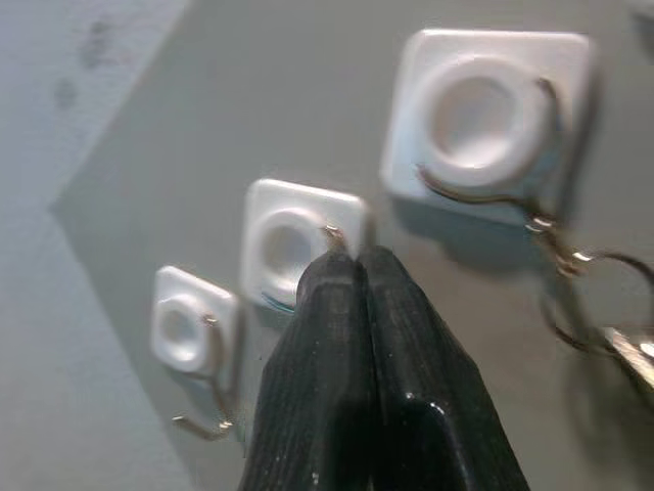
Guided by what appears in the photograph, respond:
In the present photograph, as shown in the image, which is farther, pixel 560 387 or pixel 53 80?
pixel 53 80

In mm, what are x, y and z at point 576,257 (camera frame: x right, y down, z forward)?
(50, 3, 82)

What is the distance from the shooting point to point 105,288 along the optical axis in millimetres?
179

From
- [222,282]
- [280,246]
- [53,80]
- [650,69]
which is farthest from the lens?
[53,80]

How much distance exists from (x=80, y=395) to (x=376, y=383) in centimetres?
20.9

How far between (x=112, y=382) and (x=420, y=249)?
0.165 m

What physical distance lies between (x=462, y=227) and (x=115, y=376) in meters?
0.171

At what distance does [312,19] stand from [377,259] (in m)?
0.064

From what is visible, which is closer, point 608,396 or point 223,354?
point 608,396

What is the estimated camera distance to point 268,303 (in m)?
0.128

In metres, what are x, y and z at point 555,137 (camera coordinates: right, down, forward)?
(0.045, -0.020, 0.080)

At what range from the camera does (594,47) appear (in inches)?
2.99

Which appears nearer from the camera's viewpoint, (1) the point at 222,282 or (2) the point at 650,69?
(2) the point at 650,69

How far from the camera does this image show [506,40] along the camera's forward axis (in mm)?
80

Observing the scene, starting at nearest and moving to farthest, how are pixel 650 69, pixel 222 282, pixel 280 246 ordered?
pixel 650 69, pixel 280 246, pixel 222 282

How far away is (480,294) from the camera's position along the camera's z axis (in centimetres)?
9.4

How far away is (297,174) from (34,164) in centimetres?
15.6

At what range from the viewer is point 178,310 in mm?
141

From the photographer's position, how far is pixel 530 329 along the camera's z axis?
8.9 centimetres

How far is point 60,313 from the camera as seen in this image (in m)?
0.207

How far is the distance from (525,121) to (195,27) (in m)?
0.103

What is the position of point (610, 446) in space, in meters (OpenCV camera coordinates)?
(0.060, 0.043, 0.086)

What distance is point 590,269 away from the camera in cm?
8.1
